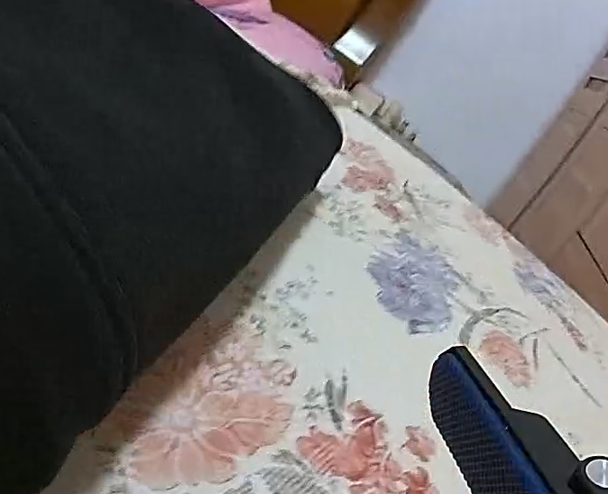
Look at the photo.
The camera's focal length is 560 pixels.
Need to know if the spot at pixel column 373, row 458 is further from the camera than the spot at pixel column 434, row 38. No
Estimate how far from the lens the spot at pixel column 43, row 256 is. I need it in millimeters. Its depth is about 96 mm.
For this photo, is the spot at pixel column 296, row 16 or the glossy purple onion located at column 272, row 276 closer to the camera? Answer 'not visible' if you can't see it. not visible
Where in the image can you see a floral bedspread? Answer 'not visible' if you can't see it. column 293, row 461
